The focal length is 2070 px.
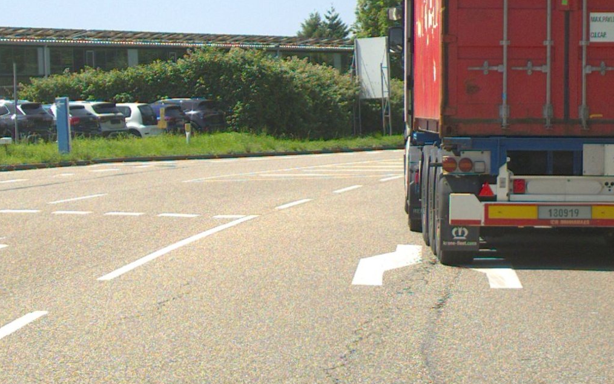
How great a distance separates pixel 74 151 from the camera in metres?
54.2

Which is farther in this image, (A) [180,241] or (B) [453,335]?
(A) [180,241]

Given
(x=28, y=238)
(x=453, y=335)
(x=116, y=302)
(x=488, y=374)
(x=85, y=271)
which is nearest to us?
(x=488, y=374)

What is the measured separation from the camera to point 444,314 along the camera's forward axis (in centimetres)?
1626

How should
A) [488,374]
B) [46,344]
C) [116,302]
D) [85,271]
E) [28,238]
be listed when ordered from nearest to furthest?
[488,374]
[46,344]
[116,302]
[85,271]
[28,238]

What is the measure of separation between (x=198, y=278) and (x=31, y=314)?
11.9ft

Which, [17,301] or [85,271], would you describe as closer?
[17,301]

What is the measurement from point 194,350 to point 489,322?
308 cm

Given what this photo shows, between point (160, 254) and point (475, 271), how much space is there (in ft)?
12.0

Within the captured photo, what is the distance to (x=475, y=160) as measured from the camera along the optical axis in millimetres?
19988

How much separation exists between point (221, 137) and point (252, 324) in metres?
50.6

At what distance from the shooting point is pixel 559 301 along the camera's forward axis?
17.3m

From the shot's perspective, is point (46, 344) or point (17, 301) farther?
point (17, 301)

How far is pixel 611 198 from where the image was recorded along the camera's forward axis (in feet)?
72.7

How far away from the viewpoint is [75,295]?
56.1 ft

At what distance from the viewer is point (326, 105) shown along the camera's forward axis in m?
73.5

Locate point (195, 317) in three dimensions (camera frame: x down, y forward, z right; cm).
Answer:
(93, 1556, -83)

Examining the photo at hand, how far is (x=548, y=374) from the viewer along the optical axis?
1245 cm

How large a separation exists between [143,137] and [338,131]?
15.3 m

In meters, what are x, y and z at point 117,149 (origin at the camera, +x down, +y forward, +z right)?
(-1.10, 54.19, -4.95)

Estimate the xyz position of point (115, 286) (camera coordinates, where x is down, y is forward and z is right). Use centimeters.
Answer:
(82, 1793, -165)

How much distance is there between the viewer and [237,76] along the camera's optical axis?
72187mm

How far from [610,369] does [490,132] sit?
7.08 metres
